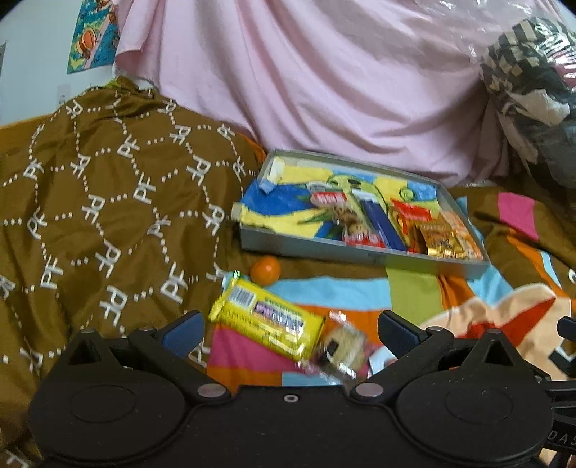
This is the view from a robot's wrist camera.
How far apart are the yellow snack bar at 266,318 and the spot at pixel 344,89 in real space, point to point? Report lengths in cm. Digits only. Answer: 45.4
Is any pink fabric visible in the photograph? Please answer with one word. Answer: Yes
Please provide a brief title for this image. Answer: Gripper Before Assorted Packaged Items
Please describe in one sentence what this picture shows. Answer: A black gripper faces a surface draped in patterned and colourful cloths, on which a grey tray of packaged items, a yellow box, a shiny wrapped item and a small round orange object are placed.
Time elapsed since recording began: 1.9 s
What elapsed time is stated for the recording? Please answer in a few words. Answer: 1.9 s
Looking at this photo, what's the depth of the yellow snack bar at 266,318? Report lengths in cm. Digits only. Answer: 25.4
